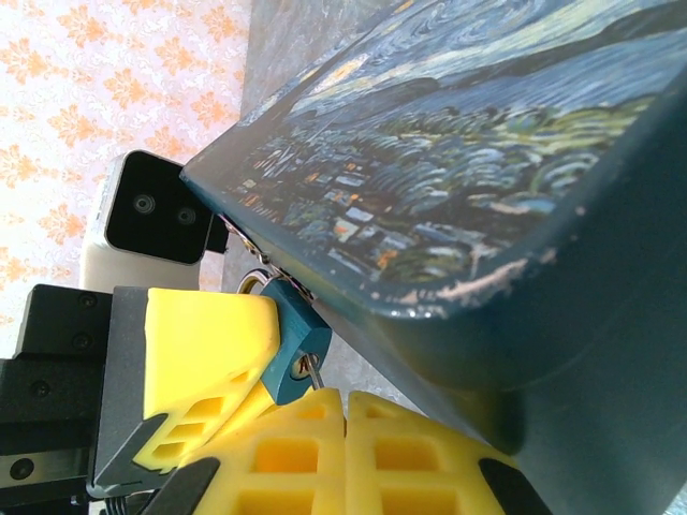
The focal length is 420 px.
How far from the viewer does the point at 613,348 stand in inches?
2.42

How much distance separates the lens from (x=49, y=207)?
0.595 meters

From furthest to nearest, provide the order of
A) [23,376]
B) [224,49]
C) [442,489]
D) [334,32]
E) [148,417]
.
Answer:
1. [224,49]
2. [334,32]
3. [23,376]
4. [148,417]
5. [442,489]

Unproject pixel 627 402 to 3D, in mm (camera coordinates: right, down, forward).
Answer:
(47, 25, 70)

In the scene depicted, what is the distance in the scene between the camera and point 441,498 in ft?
0.197

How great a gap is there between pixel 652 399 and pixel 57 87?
2.425 feet

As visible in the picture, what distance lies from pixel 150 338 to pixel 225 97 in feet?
2.202

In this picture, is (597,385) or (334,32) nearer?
(597,385)

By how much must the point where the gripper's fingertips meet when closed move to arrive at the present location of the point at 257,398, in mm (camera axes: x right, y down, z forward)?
(-26, 6, 26)

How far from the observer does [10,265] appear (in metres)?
0.579

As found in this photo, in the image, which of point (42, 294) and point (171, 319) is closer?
point (171, 319)

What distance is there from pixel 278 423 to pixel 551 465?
1.94 inches

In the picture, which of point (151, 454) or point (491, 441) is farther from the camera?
point (151, 454)

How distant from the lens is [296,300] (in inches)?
4.43

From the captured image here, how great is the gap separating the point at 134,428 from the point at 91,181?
0.625 m

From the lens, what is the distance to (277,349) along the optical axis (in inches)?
4.30

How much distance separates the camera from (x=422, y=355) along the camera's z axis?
0.055m

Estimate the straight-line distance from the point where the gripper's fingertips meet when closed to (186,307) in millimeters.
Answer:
52

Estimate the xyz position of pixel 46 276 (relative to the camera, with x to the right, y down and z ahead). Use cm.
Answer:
(-43.6, 3.2, 60.1)

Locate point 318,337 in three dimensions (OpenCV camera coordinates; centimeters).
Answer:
(-0.8, 2.1, 10.7)

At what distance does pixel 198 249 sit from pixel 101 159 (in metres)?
0.546

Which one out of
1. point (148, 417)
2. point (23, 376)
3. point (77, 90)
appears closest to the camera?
point (148, 417)

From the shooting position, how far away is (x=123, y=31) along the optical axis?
0.620m

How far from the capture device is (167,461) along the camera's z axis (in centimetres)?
12.4

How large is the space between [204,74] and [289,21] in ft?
0.838

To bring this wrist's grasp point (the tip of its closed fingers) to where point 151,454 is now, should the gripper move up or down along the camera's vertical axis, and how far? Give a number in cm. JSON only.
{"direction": "down", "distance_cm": 2.1}

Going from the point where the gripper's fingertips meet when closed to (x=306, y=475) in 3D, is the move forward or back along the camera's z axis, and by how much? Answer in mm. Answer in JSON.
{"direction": "back", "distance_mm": 33}
